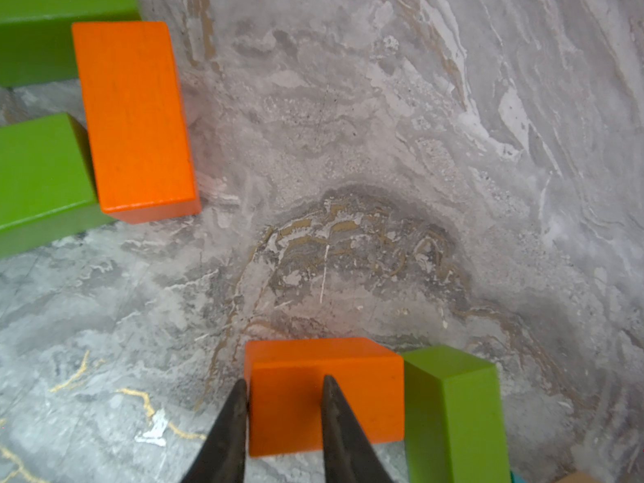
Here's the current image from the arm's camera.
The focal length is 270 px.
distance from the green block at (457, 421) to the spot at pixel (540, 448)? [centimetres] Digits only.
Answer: 9.8
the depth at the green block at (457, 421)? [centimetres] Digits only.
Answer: 11.9
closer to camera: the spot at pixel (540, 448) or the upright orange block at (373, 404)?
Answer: upright orange block at (373, 404)
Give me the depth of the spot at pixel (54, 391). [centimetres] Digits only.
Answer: 9.4
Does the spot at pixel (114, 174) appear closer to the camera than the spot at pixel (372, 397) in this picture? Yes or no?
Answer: Yes.
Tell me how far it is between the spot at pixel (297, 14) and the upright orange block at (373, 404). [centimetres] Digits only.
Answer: 16.9
